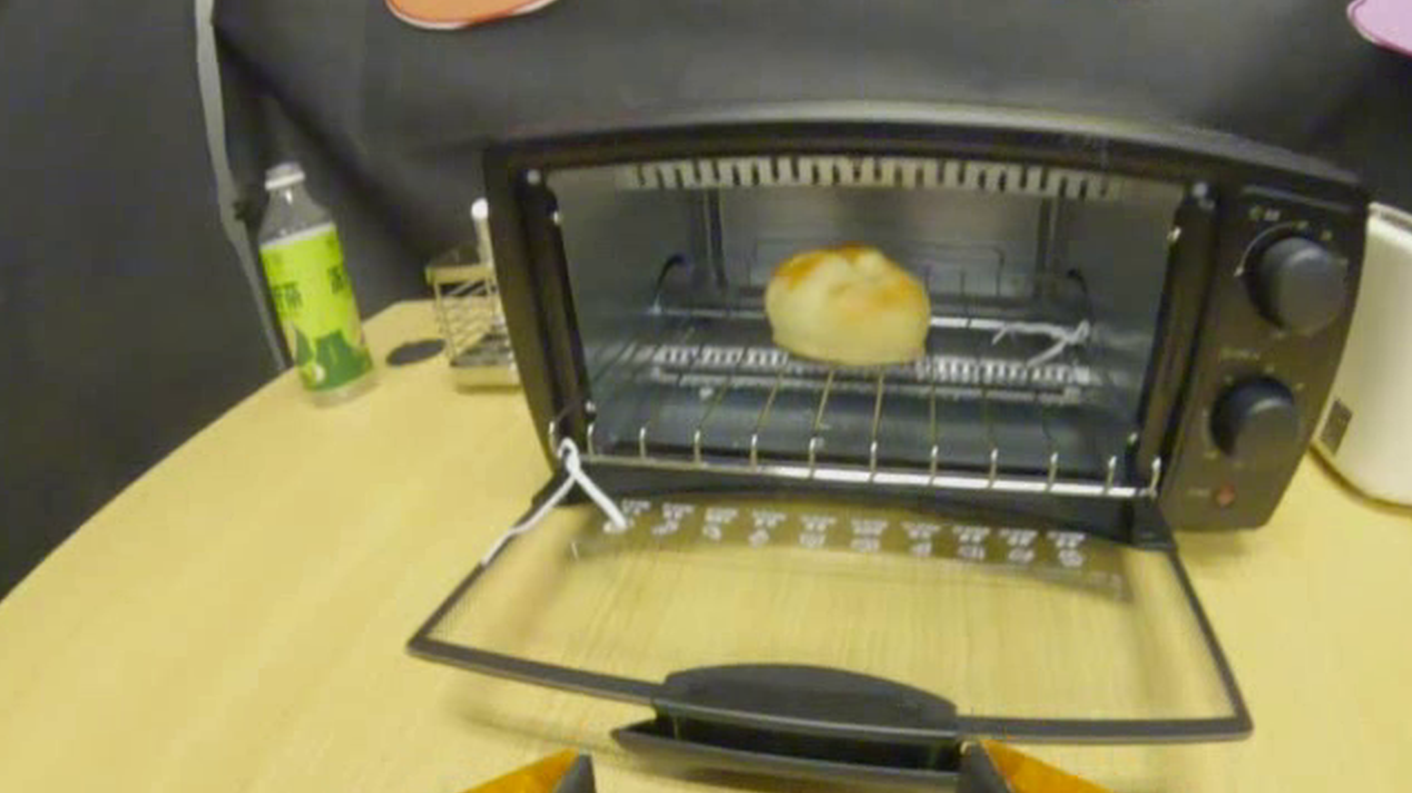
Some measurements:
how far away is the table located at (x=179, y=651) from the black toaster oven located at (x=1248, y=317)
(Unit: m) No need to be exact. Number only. 0.45
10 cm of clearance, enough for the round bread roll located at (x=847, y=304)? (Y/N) Y.
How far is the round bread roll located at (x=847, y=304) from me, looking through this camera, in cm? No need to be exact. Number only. 28
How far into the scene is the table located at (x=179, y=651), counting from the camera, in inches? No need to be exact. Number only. 9
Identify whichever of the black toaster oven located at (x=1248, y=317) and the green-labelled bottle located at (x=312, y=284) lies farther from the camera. green-labelled bottle
